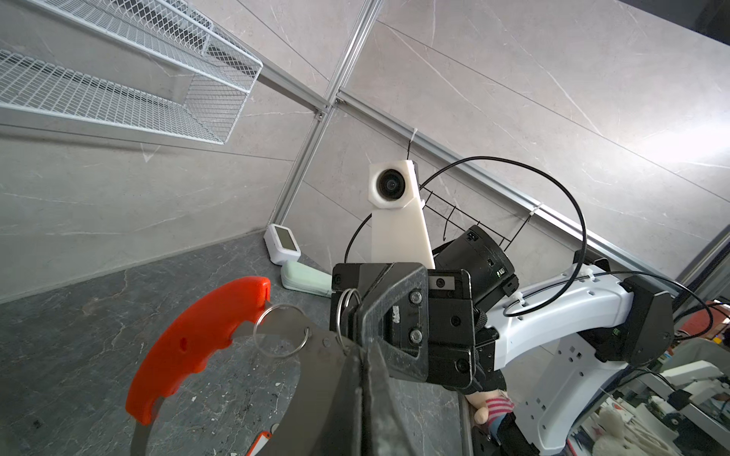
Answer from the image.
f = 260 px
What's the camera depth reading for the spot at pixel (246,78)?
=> 371 mm
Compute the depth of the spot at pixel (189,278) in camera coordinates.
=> 520 mm
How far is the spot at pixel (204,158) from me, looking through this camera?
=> 522 mm
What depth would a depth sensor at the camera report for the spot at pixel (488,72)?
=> 679 mm
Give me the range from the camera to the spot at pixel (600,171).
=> 635 mm
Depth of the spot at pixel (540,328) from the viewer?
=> 291 mm
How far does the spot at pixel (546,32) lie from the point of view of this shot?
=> 633 mm
